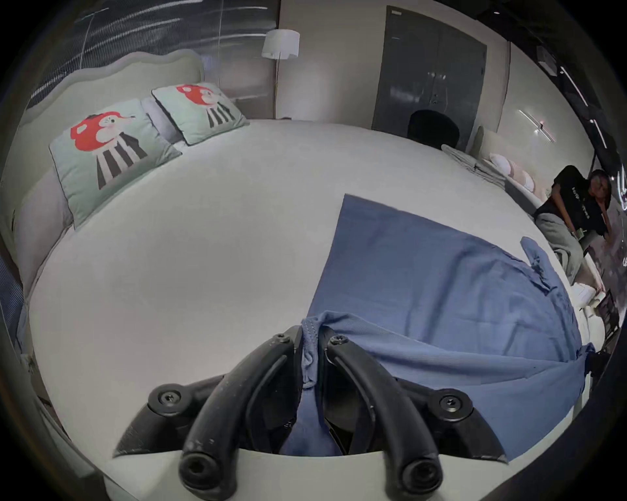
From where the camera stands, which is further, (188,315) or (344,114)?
(344,114)

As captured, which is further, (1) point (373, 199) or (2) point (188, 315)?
(1) point (373, 199)

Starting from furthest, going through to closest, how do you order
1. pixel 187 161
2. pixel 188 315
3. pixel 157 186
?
pixel 187 161
pixel 157 186
pixel 188 315

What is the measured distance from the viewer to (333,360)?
7.5cm

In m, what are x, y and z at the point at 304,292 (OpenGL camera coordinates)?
(-0.009, -0.038, -0.165)

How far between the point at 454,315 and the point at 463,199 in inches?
14.28

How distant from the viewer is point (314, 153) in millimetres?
444

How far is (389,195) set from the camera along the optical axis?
30.6cm

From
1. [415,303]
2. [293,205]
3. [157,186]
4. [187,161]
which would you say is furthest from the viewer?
[187,161]

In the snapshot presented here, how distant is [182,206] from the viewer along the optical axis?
0.256 meters

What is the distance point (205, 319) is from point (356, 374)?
13.5 centimetres

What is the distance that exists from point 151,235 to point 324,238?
0.830 ft

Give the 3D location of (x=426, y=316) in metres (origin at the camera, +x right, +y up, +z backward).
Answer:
(0.107, -0.063, -0.148)

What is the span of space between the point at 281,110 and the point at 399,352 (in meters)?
2.911

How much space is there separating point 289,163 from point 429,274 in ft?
1.143

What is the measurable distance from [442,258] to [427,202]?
0.157 meters

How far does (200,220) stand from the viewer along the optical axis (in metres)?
0.229

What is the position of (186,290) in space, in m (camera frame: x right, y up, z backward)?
(-0.127, -0.040, -0.154)

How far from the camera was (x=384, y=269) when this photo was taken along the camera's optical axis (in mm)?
186

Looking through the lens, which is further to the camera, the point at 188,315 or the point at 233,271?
the point at 233,271

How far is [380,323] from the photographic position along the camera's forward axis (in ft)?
0.471

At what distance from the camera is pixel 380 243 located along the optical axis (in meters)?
0.213

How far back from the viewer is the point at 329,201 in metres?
0.274
